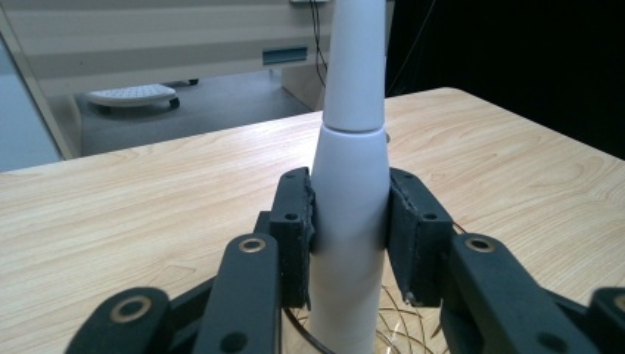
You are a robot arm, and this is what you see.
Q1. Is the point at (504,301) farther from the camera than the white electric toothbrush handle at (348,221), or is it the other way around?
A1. I'd go with the white electric toothbrush handle at (348,221).

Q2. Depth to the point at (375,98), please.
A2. Somewhere near 8.5 centimetres.

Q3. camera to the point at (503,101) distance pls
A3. About 109.5 centimetres.

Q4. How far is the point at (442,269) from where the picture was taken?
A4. Close to 7.6 centimetres.

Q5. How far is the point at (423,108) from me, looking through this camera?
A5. Maybe 47.2 centimetres.

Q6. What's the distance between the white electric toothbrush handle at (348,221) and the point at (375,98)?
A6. I'd say 3.5 centimetres.

